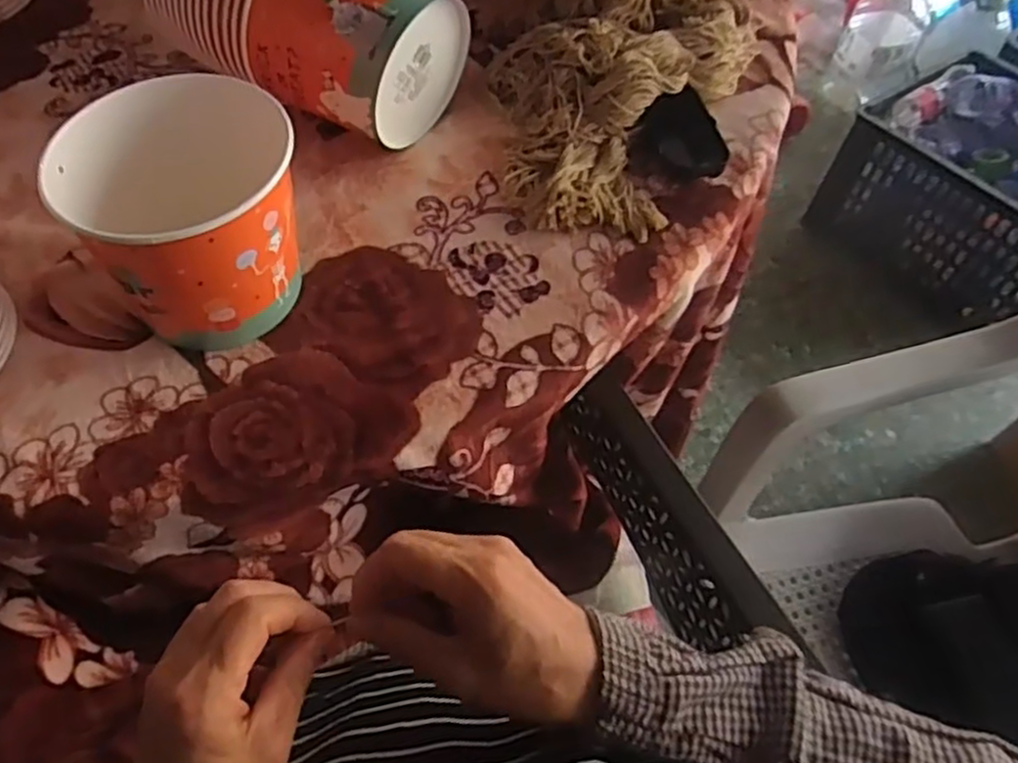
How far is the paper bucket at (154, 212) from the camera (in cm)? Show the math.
Endpoints: (180, 73), (180, 348)
True size: about 20.0 cm
Apparent size = 348 - 73 = 275 px
Focal length: about 730 px
Depth = focal length * true size / apparent size = 730 * 20.0 / 275 = 53.1 cm
